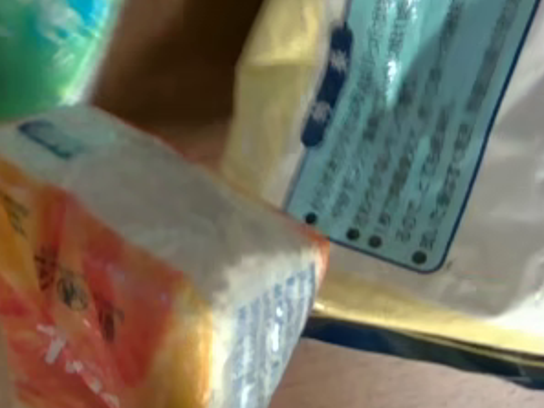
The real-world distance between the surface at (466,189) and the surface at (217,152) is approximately 6.9cm.
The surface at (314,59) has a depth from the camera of 12.8cm.
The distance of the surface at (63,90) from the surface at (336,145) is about 5.9cm.
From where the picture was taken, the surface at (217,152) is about 16.4cm away.
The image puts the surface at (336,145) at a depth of 12.9cm.
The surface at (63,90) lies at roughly 12.3cm from the camera.
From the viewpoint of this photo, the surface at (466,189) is 12.0cm away.
